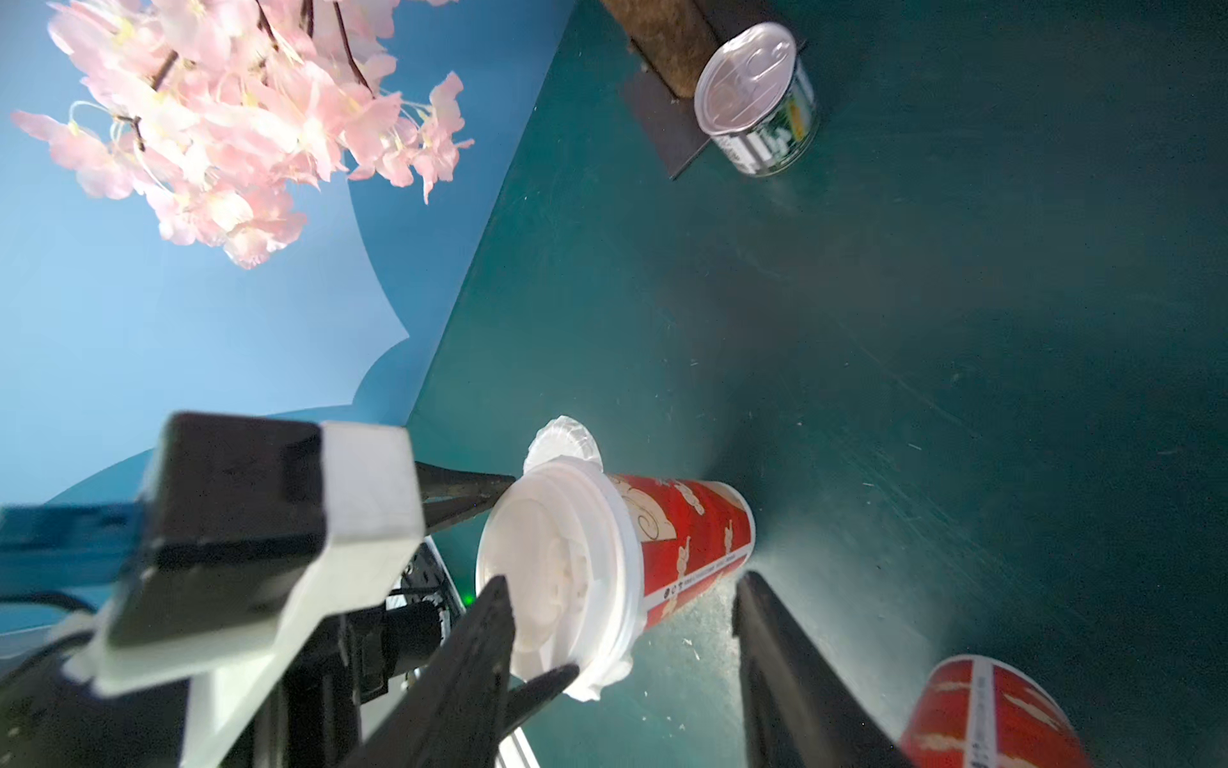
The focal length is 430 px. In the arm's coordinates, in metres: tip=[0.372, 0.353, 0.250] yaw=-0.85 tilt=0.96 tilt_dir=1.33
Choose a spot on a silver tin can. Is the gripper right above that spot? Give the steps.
Silver tin can: pixel (758, 100)
Spot straight below the gripper: (849, 534)
Error right in the image ~ -0.010 m
Error up in the image ~ 0.266 m
Image right, in the arm's axes = (cos(yaw), sin(yaw)) = (cos(-0.85), sin(-0.85)) = (0.660, -0.751)
Image up, in the arm's axes = (-sin(yaw), cos(yaw)) = (0.751, 0.660)
Move = error right * image right + error up * image up = -0.010 * (0.660, -0.751) + 0.266 * (0.751, 0.660) = (0.193, 0.183) m
Target = tip + move = (0.372, 0.353) + (0.193, 0.183) = (0.565, 0.536) m
Length of the move = sqrt(0.193**2 + 0.183**2) = 0.266 m
Lined up (within 0.02 m)? 0.266 >= 0.02, so no
